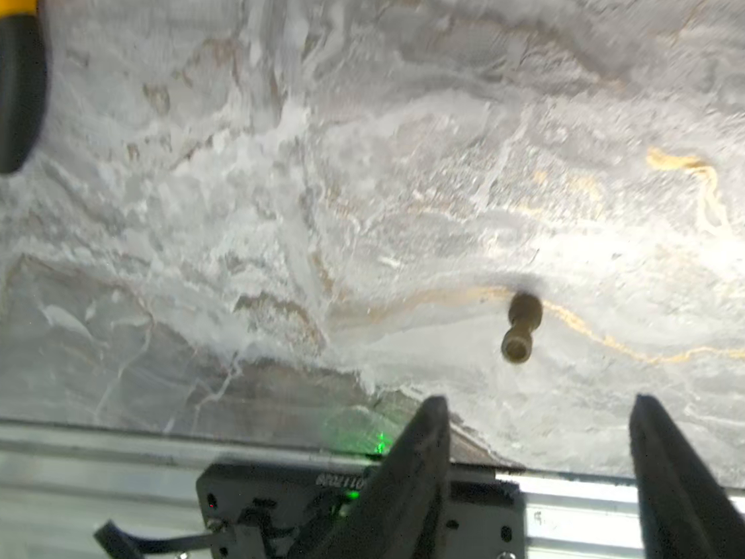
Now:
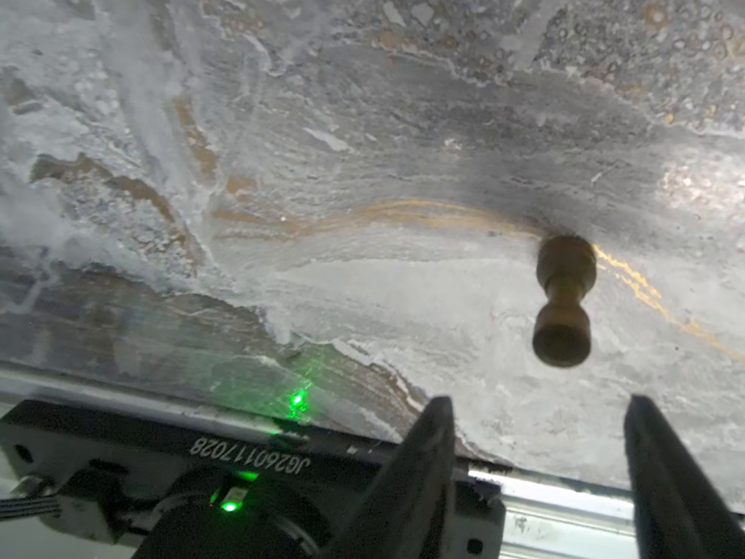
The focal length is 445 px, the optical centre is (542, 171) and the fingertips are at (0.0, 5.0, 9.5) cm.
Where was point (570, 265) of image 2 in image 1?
[523, 310]
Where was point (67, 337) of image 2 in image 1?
[241, 412]
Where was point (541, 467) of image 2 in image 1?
[543, 465]
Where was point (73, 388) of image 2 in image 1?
[242, 450]
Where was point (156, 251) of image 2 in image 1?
[298, 343]
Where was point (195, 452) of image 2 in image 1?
[319, 483]
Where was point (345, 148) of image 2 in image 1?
[399, 265]
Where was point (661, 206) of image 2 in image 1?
[569, 270]
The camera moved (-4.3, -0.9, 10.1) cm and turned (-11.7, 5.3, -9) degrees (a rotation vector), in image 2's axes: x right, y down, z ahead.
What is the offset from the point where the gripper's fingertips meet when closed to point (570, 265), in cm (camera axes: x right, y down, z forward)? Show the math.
Same point in image 1: (523, 310)
Lens distortion: small
Without the rotation = (523, 310) rotated by (11.7, -5.3, 9) degrees = (469, 209)
Parallax in x = 469 - 570 = -101 px
Pixels from centre = 469 - 542 = -73 px
Depth = (focal length × move right - pixels from centre × move ahead) / parallax = (445 × (-4.3) - (-73) × 10.1) / (-101) = (-1913.5 - (-737.3)) / (-101) = -1176.2 / (-101) = 11.6 cm
Right of the camera ≈ 0.7 cm
Down from the camera ≈ 2.3 cm
Offset = (right, down, depth) - fingertips = (0.7, 2.3, 11.6) - (0.0, 5.0, 9.5) = (0.7, -2.7, 2.1) cm
Between the fingers? no
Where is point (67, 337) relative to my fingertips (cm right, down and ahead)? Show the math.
Same point in image 1: (241, 412)
Lens distortion: small
Without the rotation = (241, 412) rotated by (11.7, -5.3, 9) degrees = (176, 266)
Parallax in x = 176 - 67 = 109 px
Pixels from centre = 176 - 542 = -366 px
Depth = (focal length × move right - pixels from centre × move ahead) / parallax = (445 × (-4.3) - (-366) × 10.1) / 109 = (-1913.5 - (-3696.6)) / 109 = 1783.1 / 109 = 16.4 cm
Right of the camera ≈ -17.6 cm
Down from the camera ≈ 5.8 cm
Offset = (right, down, depth) - fingertips = (-17.6, 5.8, 16.4) - (0.0, 5.0, 9.5) = (-17.6, 0.8, 6.9) cm
Between the fingers? no
